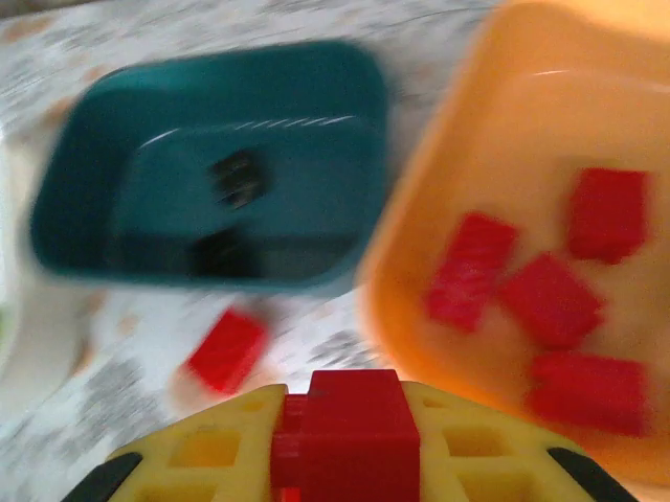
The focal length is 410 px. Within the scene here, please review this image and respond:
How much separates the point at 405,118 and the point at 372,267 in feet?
0.494

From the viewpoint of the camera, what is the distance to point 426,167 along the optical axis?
211 mm

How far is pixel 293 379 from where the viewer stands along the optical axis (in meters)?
0.253

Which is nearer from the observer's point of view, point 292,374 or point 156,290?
point 292,374

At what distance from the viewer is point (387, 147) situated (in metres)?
0.216

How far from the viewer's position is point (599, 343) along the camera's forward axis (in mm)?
214

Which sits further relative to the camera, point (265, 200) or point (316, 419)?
point (265, 200)

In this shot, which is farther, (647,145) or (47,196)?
(47,196)

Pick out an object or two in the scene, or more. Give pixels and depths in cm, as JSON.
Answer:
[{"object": "teal tray", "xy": [293, 136], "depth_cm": 31.3}, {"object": "red brick", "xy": [345, 413], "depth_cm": 6.8}, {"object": "orange tray", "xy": [492, 126], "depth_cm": 26.8}]

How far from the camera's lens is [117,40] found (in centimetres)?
42.6

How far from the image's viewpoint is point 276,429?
71 mm

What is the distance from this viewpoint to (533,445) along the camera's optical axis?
63 millimetres

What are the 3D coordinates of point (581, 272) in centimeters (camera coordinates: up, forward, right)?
(-1.2, 22.7, 13.6)

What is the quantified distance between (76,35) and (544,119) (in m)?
0.489

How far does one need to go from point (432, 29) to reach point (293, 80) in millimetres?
126

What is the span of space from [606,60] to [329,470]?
0.970 feet

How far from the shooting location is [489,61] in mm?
241

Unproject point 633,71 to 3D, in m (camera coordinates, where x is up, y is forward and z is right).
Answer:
(0.111, 0.249, 0.183)
